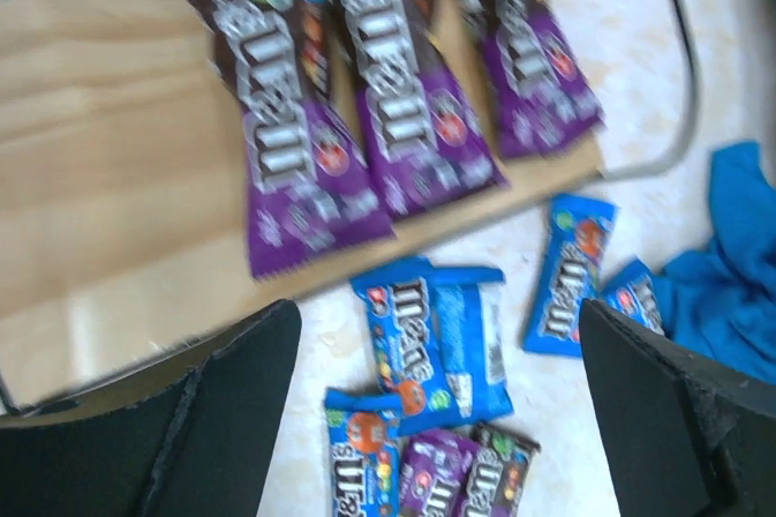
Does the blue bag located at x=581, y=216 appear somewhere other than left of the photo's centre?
yes

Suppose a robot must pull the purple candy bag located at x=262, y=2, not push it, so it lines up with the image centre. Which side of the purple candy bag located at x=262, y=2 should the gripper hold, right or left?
right

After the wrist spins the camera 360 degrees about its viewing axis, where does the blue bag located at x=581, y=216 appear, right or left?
right

